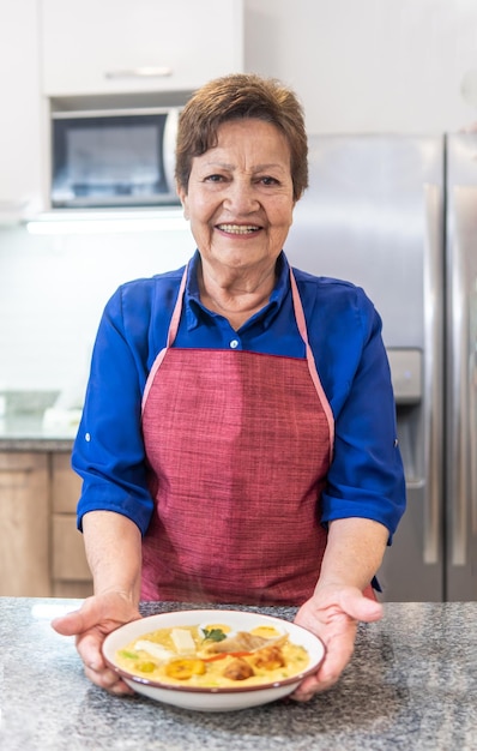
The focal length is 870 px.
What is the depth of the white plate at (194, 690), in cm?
82.0
